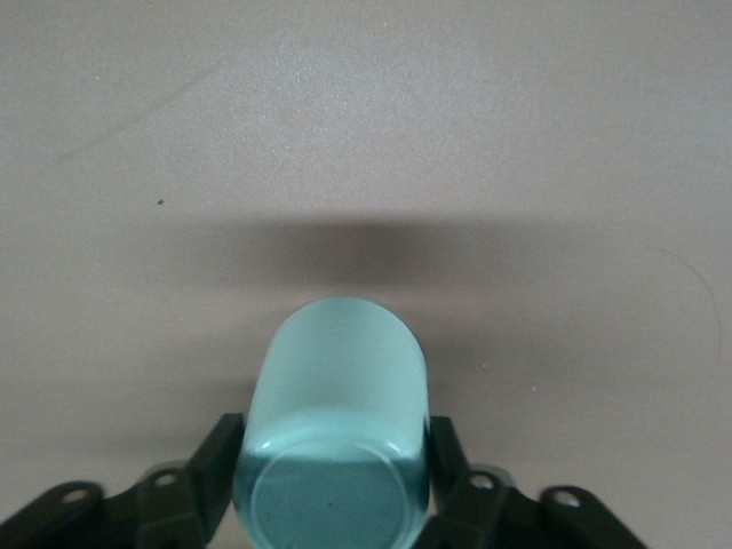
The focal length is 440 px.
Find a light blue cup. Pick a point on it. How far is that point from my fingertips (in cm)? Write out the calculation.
Where the fingertips would meet: at (339, 437), depth ≈ 16.4 cm
Light blue cup: at (332, 475), depth ≈ 12.1 cm
Forward = object depth - fingertip depth = 12.1 - 16.4 = -4.3 cm
Right of the fingertips ≈ 0.1 cm
Down from the fingertips ≈ -0.5 cm
Distance = sqrt(forward^2 + right^2 + down^2) = sqrt((-4.3)^2 + 0.1^2 + (-0.5)^2) = 4.3 cm
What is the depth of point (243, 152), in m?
0.178
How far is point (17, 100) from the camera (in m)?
0.173
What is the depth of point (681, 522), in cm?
21.6
